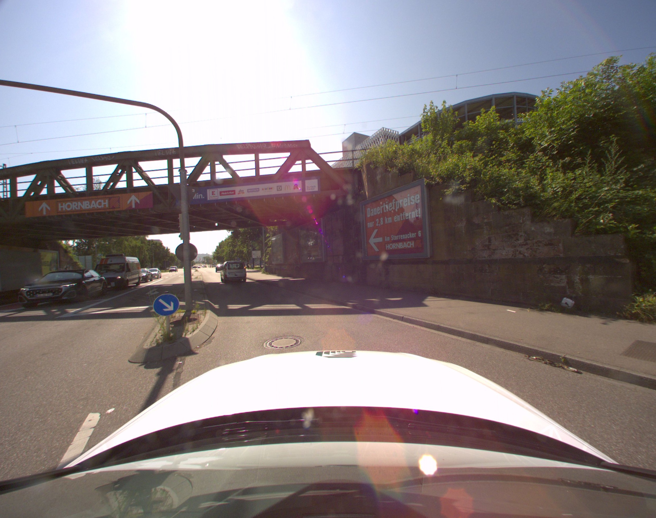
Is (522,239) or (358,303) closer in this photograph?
(522,239)

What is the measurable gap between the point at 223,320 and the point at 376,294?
18.9 feet

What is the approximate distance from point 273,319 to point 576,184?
28.1ft

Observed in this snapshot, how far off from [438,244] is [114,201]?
750 inches

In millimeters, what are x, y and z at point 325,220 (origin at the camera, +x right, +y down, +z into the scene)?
(-485, -2412, 16199)

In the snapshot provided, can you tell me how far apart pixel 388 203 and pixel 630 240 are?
6.79m

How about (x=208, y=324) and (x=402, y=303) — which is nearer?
(x=208, y=324)

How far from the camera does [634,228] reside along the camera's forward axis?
5.75m

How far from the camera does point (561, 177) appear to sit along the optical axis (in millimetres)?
5906

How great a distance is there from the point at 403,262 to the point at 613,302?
597 cm

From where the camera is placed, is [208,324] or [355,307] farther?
[355,307]

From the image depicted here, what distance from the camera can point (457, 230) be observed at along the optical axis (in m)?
8.06

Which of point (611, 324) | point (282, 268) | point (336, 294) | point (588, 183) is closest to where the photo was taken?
point (611, 324)

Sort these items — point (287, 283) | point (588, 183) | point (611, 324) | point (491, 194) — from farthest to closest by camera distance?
point (287, 283) → point (491, 194) → point (588, 183) → point (611, 324)

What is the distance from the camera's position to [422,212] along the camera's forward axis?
888 cm

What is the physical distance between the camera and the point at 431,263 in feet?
29.4

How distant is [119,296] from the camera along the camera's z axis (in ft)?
52.5

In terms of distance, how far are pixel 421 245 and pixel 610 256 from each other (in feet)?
15.5

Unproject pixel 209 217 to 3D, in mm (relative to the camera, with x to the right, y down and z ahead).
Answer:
(-9642, -3092, 19203)

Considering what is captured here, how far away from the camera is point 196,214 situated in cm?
1796

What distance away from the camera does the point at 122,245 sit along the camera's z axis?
50.0 metres

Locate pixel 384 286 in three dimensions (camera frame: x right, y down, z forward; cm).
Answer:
(238, 129, 1120)

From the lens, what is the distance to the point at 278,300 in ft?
34.8
